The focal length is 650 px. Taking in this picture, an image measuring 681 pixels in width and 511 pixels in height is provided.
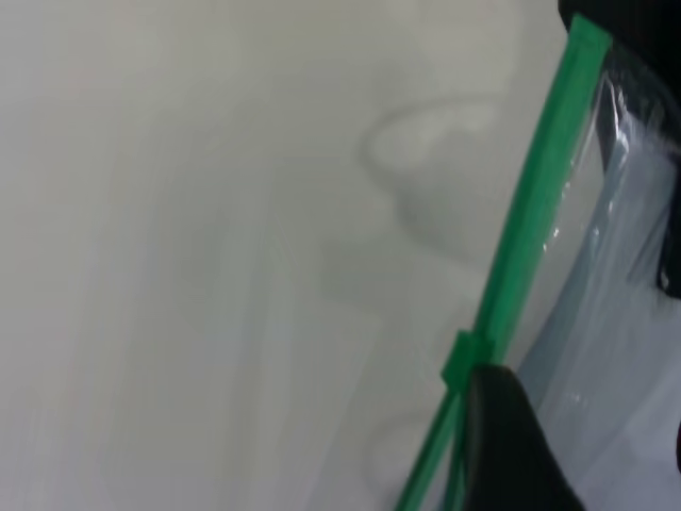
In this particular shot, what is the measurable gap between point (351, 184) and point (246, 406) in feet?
0.367

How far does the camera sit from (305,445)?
0.871 ft

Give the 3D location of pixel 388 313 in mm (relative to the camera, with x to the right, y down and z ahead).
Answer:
(18, 22, 279)

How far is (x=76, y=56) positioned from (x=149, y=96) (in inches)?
2.15

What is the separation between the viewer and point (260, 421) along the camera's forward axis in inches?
10.73

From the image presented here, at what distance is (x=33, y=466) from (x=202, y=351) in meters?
0.087

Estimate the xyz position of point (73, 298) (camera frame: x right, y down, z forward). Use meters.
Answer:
(-0.129, 0.017, 0.310)

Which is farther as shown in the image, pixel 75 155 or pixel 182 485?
pixel 75 155

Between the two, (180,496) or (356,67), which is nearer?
(180,496)

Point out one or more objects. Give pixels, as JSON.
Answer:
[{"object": "zipper", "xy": [532, 201]}]

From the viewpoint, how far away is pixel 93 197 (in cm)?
32.8

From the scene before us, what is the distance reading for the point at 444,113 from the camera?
0.312m

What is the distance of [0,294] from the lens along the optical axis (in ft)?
1.046

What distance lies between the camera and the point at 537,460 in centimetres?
9.0

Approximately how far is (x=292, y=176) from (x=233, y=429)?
0.121 metres

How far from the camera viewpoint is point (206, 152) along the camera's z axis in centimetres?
32.6

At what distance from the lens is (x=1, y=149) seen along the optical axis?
13.69 inches
